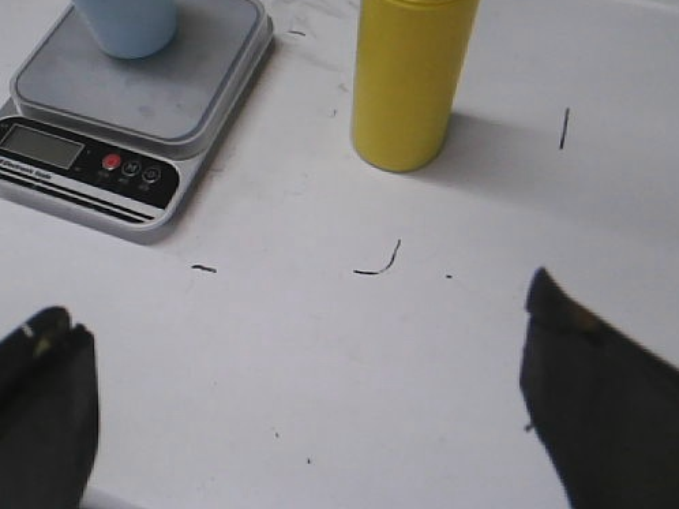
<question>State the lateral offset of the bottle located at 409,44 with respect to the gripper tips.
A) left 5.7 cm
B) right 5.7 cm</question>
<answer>B) right 5.7 cm</answer>
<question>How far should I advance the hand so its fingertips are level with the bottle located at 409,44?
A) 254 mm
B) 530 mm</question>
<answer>A) 254 mm</answer>
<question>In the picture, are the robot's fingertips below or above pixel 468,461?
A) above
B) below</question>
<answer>A) above</answer>
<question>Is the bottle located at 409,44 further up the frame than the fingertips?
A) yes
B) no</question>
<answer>A) yes</answer>
